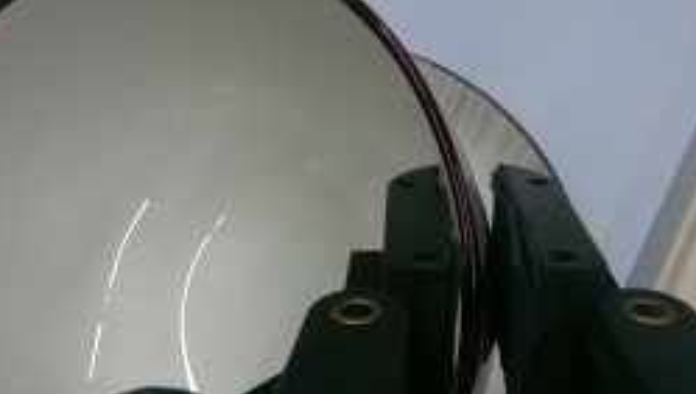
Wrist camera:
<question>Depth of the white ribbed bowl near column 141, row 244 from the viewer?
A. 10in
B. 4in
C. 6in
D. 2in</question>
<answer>C.</answer>
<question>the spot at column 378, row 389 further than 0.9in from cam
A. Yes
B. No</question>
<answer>A.</answer>
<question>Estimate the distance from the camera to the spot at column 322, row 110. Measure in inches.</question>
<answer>5in</answer>
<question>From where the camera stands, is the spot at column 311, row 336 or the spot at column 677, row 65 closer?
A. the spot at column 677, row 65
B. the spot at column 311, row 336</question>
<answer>B.</answer>
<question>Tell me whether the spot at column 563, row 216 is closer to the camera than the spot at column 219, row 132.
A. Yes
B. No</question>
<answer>A.</answer>
